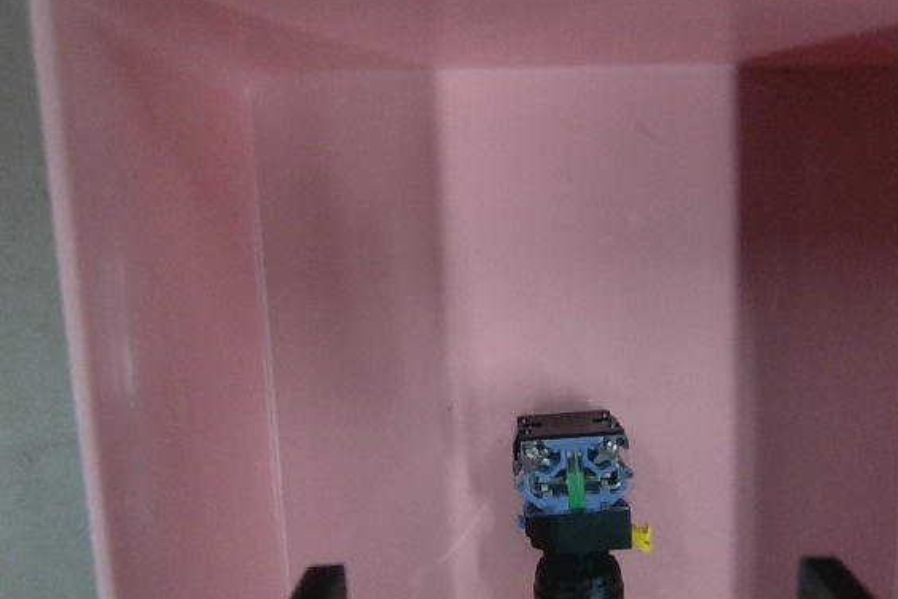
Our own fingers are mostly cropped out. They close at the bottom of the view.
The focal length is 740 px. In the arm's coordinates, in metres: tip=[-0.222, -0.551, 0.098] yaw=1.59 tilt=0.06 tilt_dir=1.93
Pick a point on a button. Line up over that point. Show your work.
Button: at (577, 547)
Going straight down, the gripper lands at: (541, 483)
Error right in the image ≈ 0.011 m
Error up in the image ≈ -0.020 m
Image right, in the arm's axes = (cos(yaw), sin(yaw)) = (cos(1.59), sin(1.59)) = (-0.019, 1.000)
Image up, in the arm's axes = (-sin(yaw), cos(yaw)) = (-1.000, -0.019)
Move = error right × image right + error up × image up = 0.011 × (-0.019, 1.000) + (-0.020) × (-1.000, -0.019) = (0.020, 0.011) m
Target = tip + move = (-0.222, -0.551) + (0.020, 0.011) = (-0.202, -0.540) m
Length of the move = √(0.020² + 0.011²) = 0.023 m
Lined up before the move (within 0.02 m)? 0.023 ≥ 0.02, so no
